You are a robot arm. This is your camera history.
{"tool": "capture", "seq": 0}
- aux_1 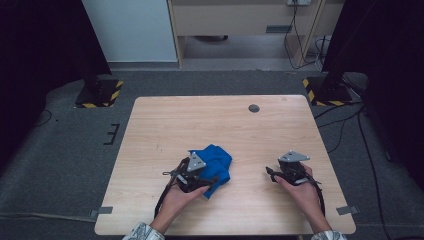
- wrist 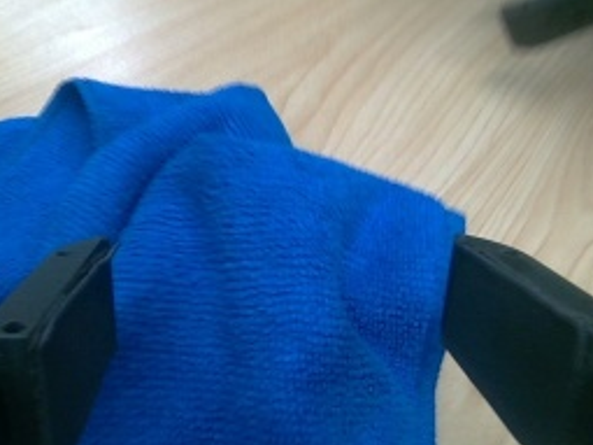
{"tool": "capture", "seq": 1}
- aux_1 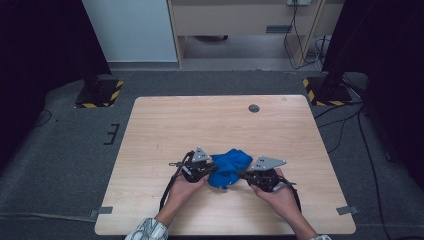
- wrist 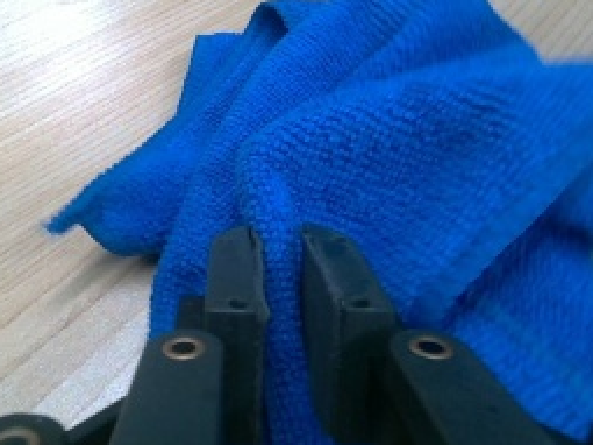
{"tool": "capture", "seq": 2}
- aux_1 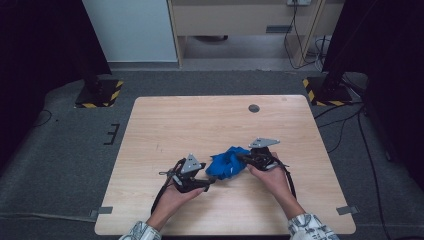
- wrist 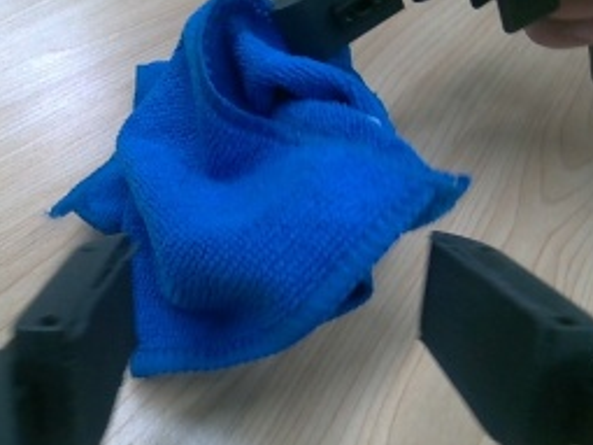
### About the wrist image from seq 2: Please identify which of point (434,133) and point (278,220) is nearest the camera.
point (278,220)

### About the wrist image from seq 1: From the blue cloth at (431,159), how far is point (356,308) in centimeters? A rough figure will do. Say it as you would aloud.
four centimetres

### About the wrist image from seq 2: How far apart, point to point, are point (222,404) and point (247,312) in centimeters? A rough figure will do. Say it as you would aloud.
three centimetres

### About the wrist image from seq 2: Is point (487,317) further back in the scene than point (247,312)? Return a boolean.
false

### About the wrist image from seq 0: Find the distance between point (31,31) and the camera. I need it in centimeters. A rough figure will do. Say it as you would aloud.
twenty-three centimetres

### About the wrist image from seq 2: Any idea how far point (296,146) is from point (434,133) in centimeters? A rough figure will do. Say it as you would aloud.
twelve centimetres

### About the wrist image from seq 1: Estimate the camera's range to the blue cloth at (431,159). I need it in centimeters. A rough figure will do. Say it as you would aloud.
ten centimetres

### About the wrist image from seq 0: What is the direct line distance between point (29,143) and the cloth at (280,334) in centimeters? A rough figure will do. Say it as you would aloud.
twelve centimetres

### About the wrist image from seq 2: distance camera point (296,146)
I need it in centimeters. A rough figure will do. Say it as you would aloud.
fifteen centimetres

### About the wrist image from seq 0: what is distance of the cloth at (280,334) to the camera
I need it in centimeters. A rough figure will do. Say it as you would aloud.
ten centimetres

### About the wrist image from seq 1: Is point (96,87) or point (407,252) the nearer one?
point (407,252)

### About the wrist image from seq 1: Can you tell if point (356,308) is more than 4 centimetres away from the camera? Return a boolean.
true

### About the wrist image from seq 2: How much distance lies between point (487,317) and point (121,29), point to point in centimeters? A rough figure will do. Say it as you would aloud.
twenty-five centimetres

